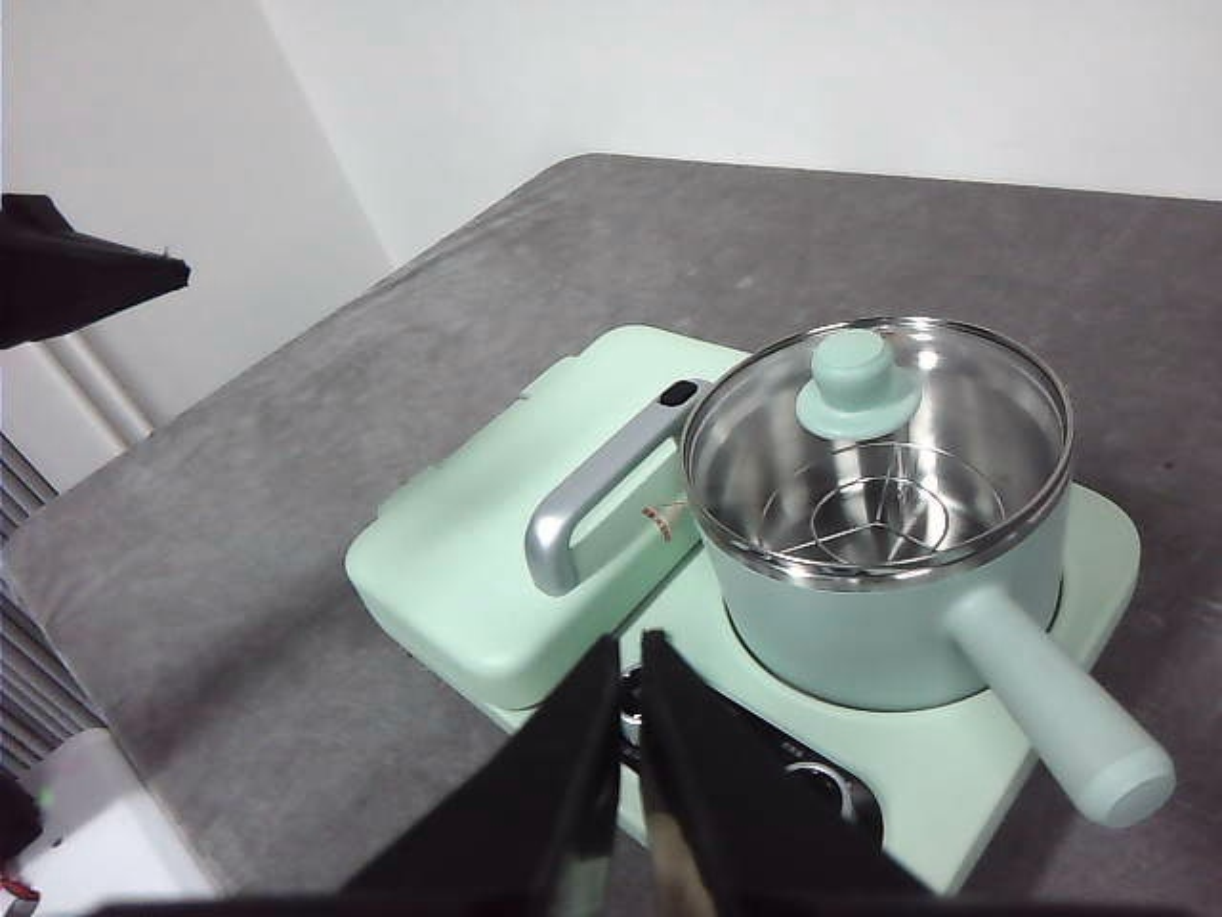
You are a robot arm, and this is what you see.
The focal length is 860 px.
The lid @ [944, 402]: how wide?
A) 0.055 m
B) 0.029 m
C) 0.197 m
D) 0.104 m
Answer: D
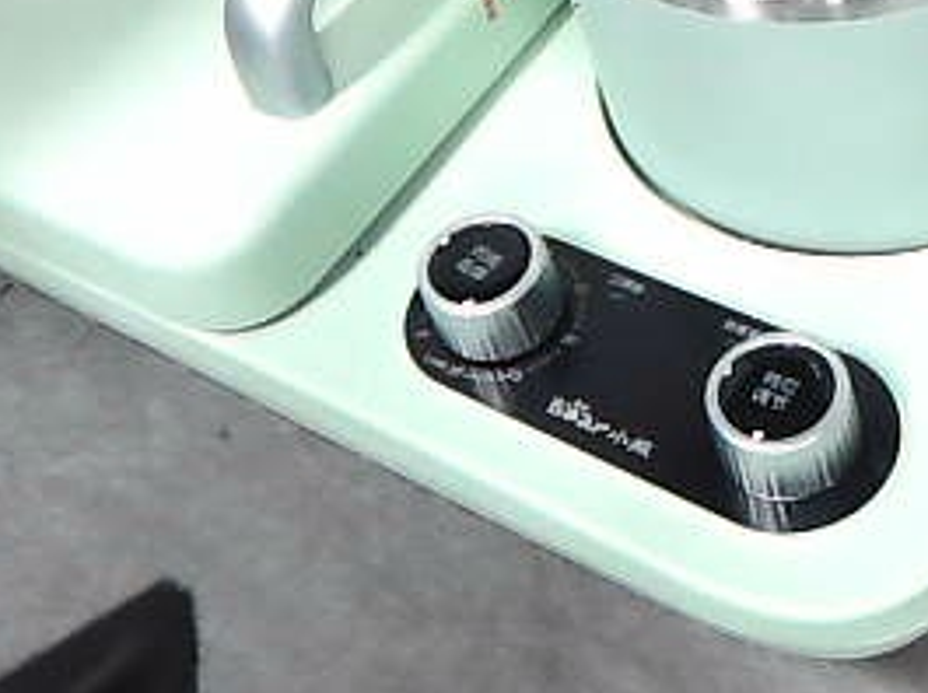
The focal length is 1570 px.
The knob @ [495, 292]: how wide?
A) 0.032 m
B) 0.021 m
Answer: A
